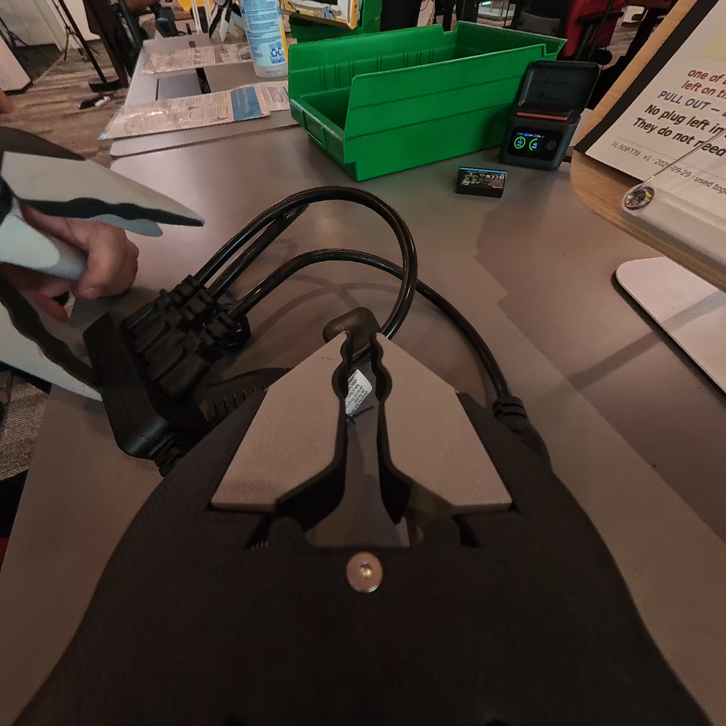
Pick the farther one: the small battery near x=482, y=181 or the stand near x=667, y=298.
small battery
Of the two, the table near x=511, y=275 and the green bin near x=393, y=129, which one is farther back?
green bin
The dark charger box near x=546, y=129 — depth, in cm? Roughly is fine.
36
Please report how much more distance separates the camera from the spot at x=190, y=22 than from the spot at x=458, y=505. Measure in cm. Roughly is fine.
170
